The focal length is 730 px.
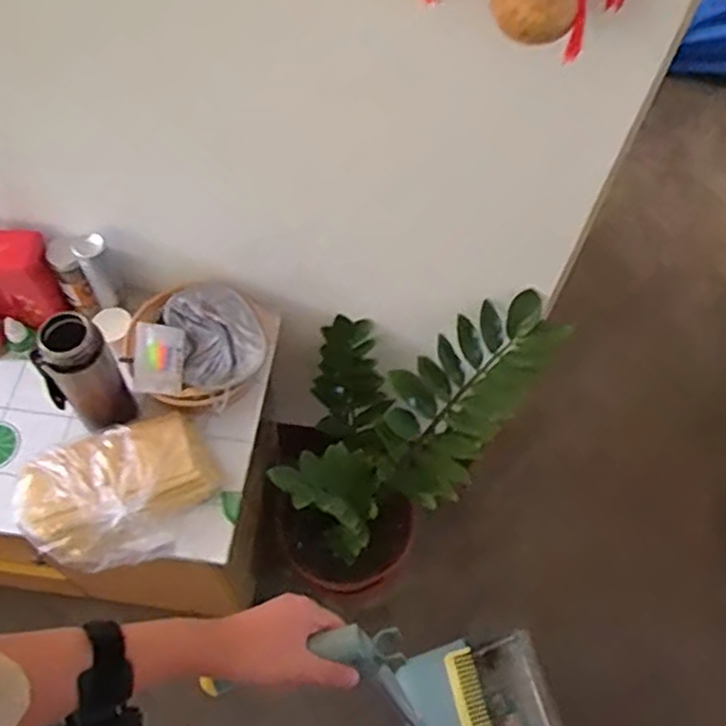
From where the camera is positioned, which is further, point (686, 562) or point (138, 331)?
point (686, 562)

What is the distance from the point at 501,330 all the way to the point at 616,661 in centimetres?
93.1

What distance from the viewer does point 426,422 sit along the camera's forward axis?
1.169 m

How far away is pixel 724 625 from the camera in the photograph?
1547mm

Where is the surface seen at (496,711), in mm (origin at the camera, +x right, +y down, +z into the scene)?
(218, 569, 1191)

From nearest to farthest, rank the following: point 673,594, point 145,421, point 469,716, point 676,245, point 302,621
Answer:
point 302,621
point 145,421
point 469,716
point 673,594
point 676,245

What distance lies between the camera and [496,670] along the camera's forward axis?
1.219 m

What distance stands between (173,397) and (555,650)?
106.3 cm

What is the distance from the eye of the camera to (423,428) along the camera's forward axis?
1.170m

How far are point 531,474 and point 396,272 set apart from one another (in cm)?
83.5

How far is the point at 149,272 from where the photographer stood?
1.030 meters

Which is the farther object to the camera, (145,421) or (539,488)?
(539,488)

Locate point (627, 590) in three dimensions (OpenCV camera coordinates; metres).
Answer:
(0.588, 0.505, 1.617)

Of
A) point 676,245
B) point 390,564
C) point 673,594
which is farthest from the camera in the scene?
point 676,245

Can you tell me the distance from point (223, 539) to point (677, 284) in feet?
4.616

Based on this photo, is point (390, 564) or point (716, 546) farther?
point (716, 546)

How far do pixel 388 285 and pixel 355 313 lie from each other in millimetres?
71

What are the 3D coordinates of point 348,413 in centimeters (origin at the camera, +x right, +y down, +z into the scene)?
(-2.6, 8.9, 127.0)

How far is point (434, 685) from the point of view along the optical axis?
3.817 feet

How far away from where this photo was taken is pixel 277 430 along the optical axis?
1.445 m

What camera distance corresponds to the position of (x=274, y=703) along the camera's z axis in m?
1.362

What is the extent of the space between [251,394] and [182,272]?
0.205m

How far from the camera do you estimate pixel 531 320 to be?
40.14 inches
